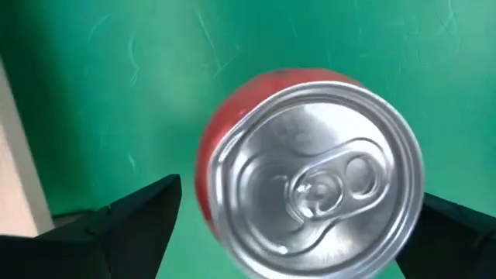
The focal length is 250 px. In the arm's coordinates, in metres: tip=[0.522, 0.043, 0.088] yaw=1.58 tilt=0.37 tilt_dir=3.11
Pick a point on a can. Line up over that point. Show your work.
Can: at (308, 174)
Going straight down, the gripper lands at: (273, 186)
Offset right in the picture: about 0.007 m
Offset up in the picture: about 0.009 m
Picture right, in the arm's axes = (cos(yaw), sin(yaw)) = (cos(1.58), sin(1.58)) = (-0.009, 1.000)
Picture up, in the arm's axes = (-sin(yaw), cos(yaw)) = (-1.000, -0.009)
Move = offset right * picture right + offset up * picture up = 0.007 * (-0.009, 1.000) + 0.009 * (-1.000, -0.009) = (-0.009, 0.007) m
New position = tip + move = (0.522, 0.043) + (-0.009, 0.007) = (0.513, 0.050) m
Length of the move = sqrt((-0.009)^2 + 0.007^2) = 0.011 m
Lined up before the move (within 0.02 m)? 0.011 < 0.02, so yes
